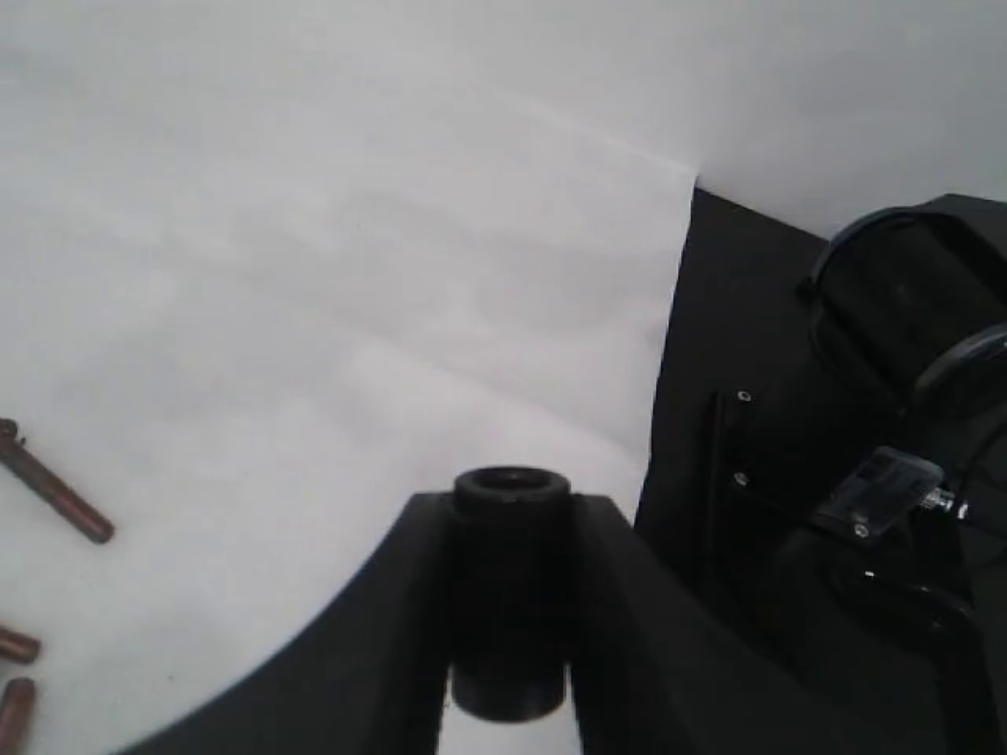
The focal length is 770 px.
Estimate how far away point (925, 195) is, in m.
0.64
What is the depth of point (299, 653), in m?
0.07
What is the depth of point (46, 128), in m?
0.48
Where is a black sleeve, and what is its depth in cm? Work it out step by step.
Pixel: (507, 598)
Endpoints: (512, 466), (512, 722)
Size in the image = 722 − 466 = 256 px
Real size ≈ 3.5 cm
Depth = focal length × real size / size in the image = 770 × 3.5 / 256 = 10.5 cm
